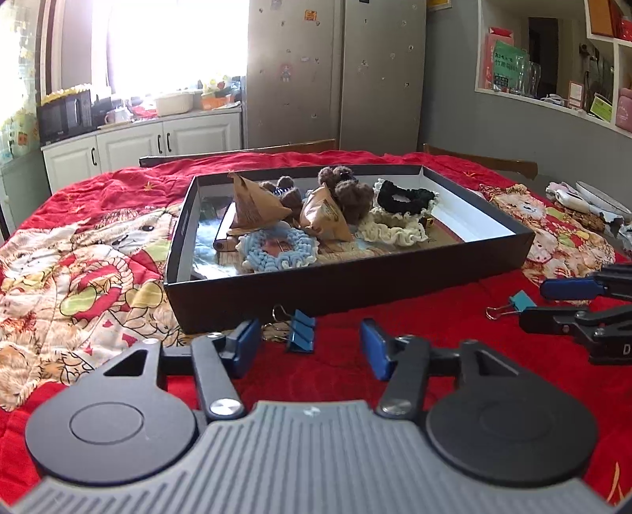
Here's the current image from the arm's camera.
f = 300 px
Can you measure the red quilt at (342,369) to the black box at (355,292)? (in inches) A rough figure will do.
2 in

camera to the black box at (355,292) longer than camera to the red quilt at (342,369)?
yes

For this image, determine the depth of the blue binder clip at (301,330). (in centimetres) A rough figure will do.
17 cm

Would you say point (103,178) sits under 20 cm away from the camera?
no

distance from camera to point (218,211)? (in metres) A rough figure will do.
0.32 m

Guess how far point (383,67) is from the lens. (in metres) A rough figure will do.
1.23 m

